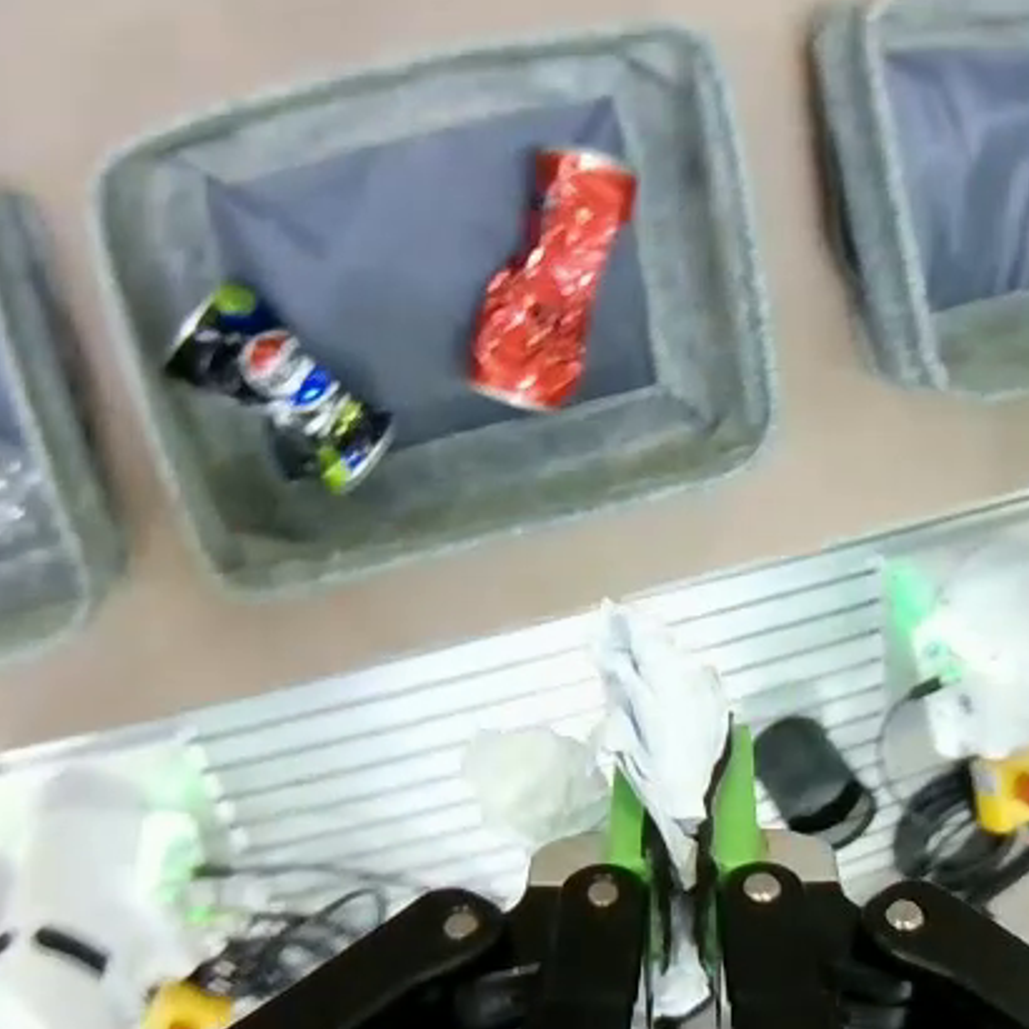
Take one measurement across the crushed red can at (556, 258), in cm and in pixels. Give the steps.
True size ≈ 12.5 cm
Edges: (511, 405), (589, 151)
Apparent size = √((589 - 511)² + (405 - 151)²) = 266 px
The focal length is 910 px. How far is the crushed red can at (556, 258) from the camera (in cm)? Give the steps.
Distance = focal length × true size / apparent size = 910 × 12.5 / 266 = 42.8 cm
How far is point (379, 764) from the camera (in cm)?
70.3
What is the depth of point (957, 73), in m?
0.45
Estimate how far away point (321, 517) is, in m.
0.46
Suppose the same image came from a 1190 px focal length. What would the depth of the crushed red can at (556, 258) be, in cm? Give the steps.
Distance = focal length × true size / apparent size = 1190 × 12.5 / 266 = 55.9 cm
